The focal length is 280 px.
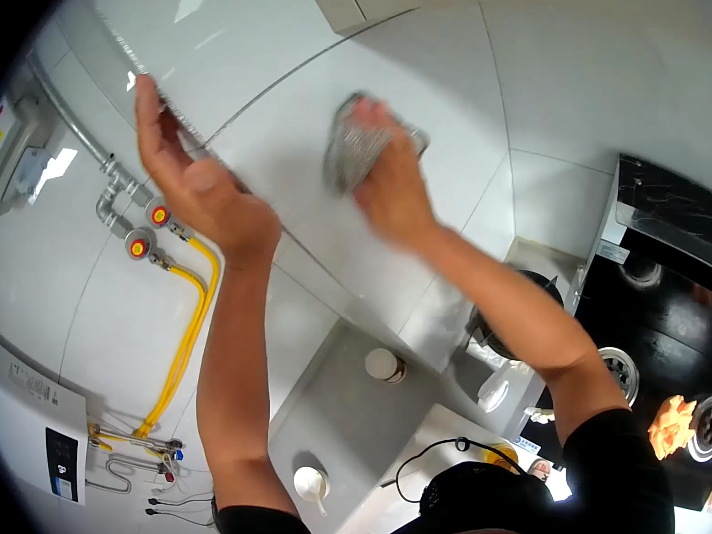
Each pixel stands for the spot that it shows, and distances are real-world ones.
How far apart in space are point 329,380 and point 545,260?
0.84 m

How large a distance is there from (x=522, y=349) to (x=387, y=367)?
1.665 feet

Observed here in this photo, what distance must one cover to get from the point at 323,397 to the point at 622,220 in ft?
3.16

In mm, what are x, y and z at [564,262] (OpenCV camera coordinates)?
(670, -20, 731)

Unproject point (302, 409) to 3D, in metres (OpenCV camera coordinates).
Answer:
(-0.204, 0.500, 0.901)

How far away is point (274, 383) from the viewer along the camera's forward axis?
0.91 metres

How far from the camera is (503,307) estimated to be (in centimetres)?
29.5

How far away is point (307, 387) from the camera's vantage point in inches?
36.77

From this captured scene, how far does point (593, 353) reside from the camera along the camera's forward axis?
23.0 cm

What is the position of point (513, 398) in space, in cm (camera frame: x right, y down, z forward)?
(43.6, 37.5, 64.1)

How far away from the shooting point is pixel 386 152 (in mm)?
281

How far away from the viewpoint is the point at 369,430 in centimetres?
77.8

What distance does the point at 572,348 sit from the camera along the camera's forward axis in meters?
0.25

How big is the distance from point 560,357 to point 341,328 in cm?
80.3

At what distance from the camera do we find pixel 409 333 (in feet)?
1.66

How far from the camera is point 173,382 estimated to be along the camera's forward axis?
604mm
